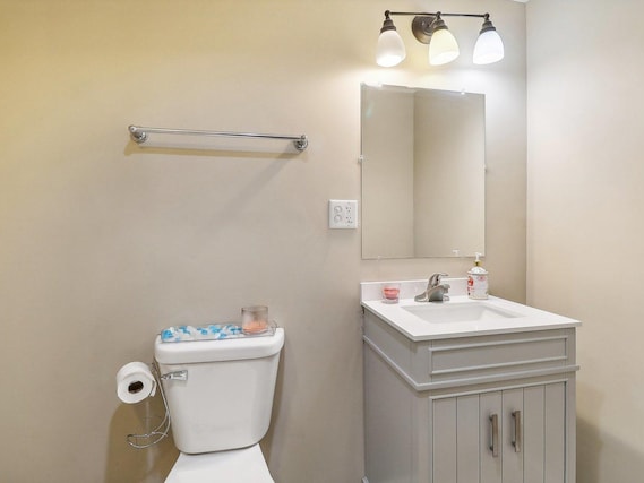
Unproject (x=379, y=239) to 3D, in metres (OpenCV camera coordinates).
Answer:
(0.25, -0.01, 1.42)

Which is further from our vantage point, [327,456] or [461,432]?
[327,456]

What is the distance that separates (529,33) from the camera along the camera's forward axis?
1.54m

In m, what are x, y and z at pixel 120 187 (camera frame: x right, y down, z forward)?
(-0.74, -0.20, 1.22)

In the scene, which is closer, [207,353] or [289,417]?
[207,353]

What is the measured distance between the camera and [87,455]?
122cm

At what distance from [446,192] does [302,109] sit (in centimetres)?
73

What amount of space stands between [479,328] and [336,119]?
0.95m

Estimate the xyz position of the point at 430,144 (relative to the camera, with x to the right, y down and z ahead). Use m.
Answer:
(0.49, -0.44, 1.47)

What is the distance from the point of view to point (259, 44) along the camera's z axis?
4.28ft

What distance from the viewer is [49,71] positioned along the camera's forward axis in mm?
1182

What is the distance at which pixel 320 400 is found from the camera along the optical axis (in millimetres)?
1368

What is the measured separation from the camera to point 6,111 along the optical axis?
3.82 feet

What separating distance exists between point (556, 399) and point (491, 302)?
41 cm

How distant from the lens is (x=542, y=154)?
148 centimetres

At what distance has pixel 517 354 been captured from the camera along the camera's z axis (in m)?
1.01

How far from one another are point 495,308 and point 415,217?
0.48 metres

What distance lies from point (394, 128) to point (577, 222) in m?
0.83

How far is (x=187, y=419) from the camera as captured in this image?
1112 millimetres

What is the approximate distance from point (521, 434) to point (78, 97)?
6.13 ft
